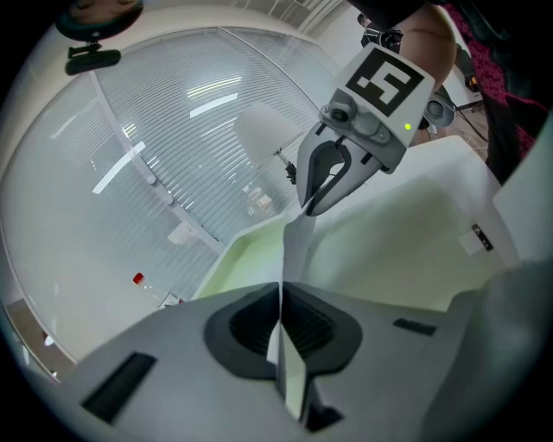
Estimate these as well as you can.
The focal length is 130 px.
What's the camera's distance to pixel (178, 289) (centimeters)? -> 37 centimeters.
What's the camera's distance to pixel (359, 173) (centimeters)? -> 12 centimeters.
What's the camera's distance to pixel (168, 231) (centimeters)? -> 37 centimeters.
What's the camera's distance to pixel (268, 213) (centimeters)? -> 56 centimeters.
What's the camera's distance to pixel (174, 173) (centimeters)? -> 39 centimeters.
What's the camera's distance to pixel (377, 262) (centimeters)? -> 14 centimeters.
